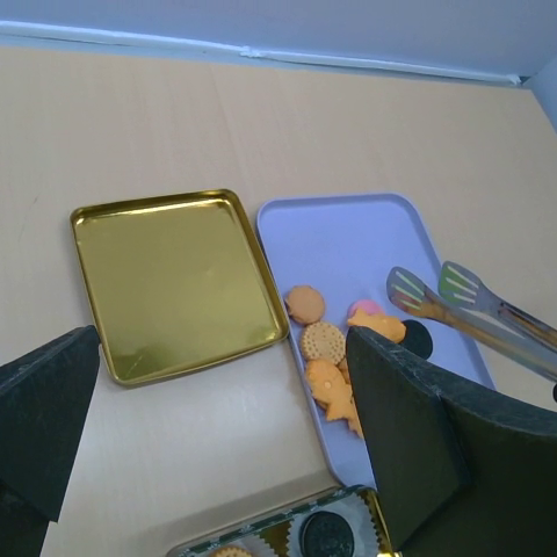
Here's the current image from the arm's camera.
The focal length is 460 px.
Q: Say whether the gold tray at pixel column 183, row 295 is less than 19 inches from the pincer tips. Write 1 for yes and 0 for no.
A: 1
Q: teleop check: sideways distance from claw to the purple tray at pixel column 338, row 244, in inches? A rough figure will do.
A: Right 5 inches.
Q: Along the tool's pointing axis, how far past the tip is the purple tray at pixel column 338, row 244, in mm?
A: Approximately 276 millimetres.
